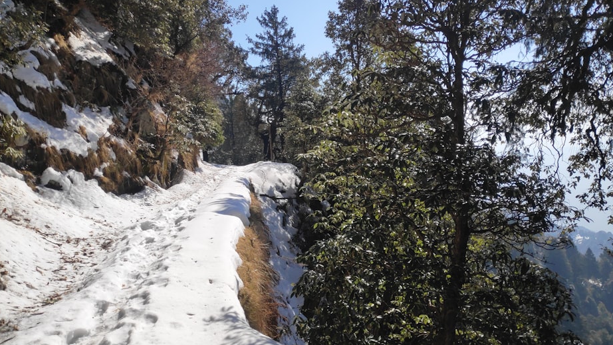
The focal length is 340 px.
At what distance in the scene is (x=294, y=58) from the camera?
30.9 m

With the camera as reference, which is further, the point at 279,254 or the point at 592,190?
the point at 279,254

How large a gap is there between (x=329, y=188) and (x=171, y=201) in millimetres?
7466

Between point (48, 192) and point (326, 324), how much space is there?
749cm

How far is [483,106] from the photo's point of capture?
4280 mm

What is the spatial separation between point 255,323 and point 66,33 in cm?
1140

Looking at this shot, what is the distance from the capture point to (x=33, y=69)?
30.0 feet

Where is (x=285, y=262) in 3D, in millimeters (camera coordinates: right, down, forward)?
(-660, 2880, 10735)

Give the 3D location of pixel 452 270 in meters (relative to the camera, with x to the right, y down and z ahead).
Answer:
(2.02, 1.36, 4.61)

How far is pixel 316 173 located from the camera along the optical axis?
651cm

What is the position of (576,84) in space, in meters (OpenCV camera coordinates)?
(3.33, -1.09, 4.08)

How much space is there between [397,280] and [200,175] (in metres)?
15.4

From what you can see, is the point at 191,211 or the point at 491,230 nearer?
the point at 491,230

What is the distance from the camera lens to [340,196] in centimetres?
536

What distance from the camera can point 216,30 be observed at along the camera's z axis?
2335 centimetres

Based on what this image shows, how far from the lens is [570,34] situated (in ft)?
13.5

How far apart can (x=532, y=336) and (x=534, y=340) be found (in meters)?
0.09

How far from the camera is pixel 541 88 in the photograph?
4483 mm

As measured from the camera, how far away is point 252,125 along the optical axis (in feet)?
113

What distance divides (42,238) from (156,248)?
2.08m

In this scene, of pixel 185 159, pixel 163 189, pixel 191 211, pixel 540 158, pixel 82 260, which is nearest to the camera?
pixel 540 158

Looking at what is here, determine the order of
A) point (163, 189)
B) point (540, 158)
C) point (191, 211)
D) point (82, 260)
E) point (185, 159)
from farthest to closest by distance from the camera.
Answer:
point (185, 159), point (163, 189), point (191, 211), point (82, 260), point (540, 158)

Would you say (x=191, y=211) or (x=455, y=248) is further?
(x=191, y=211)
